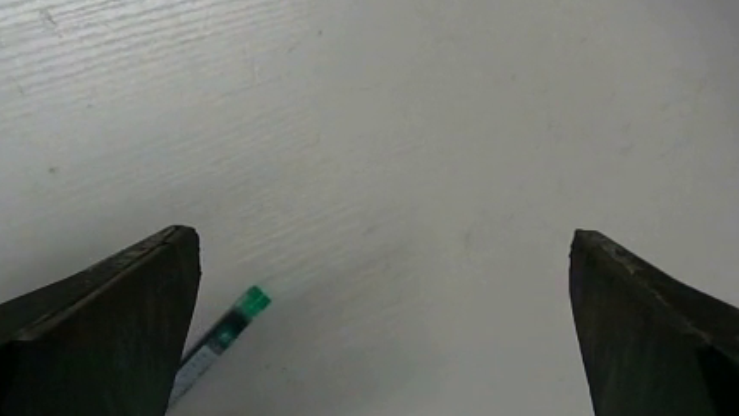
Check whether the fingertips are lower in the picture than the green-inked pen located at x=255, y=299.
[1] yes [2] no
2

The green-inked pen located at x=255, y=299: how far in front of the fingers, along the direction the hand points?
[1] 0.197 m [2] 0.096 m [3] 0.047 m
3

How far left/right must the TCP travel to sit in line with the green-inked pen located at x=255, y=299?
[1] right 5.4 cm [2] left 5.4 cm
2

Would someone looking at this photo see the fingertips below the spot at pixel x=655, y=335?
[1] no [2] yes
1

